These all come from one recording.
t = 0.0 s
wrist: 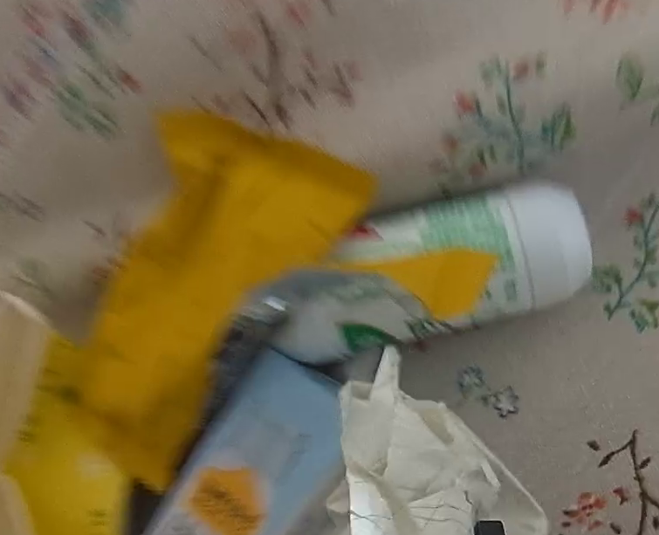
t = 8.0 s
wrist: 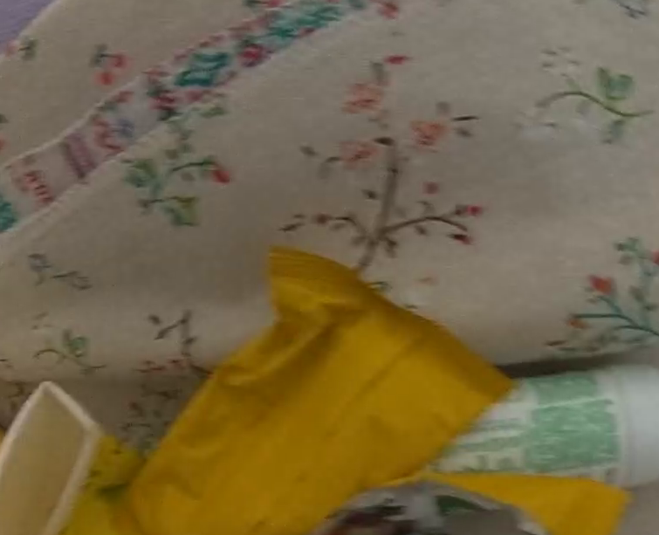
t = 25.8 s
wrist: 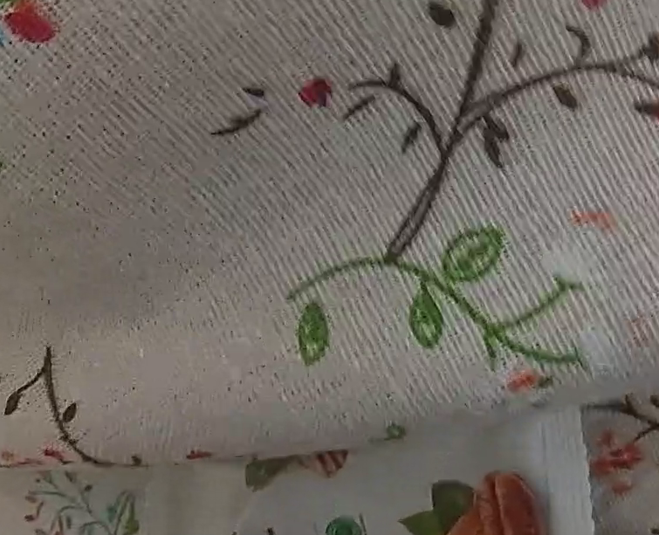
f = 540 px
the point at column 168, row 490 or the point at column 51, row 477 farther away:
point at column 51, row 477
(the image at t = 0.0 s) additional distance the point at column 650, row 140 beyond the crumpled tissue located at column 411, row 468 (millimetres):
72
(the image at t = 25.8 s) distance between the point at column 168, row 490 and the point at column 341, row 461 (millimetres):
67
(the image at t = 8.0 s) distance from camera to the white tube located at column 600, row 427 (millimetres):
139
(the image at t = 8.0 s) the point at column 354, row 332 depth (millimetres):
156
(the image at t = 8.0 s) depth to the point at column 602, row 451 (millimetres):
137
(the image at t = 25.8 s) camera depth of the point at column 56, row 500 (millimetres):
191
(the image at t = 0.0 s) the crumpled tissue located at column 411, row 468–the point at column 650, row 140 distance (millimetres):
153
